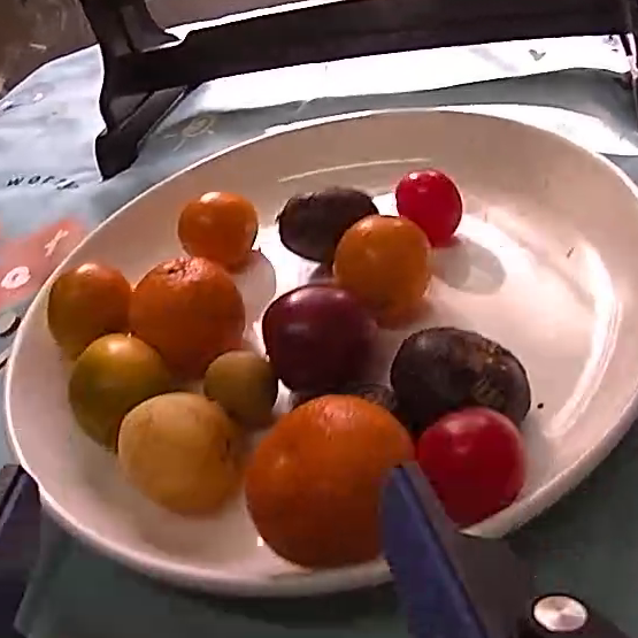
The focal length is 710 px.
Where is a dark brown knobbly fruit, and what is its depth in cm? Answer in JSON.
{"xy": [316, 220], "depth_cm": 29.0}
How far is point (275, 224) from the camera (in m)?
0.34
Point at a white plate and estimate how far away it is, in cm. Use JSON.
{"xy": [559, 261], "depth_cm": 25.6}
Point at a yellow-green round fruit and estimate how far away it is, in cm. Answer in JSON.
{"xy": [118, 370], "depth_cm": 24.3}
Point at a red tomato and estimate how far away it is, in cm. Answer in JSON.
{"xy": [469, 453], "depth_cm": 16.2}
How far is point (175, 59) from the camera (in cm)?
48.1
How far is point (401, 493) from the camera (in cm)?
10.8
